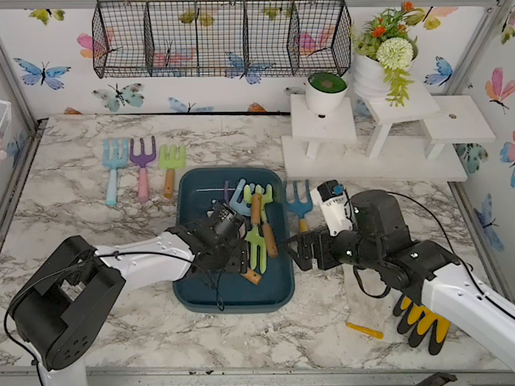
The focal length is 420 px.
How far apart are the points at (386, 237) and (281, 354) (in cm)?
36.3
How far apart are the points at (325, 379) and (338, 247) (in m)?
0.299
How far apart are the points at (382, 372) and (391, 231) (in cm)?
37.8
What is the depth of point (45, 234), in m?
1.009
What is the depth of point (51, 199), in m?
1.075
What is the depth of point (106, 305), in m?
0.484
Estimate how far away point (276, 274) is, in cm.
93.2
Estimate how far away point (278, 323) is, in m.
0.875
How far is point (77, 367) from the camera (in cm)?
57.1
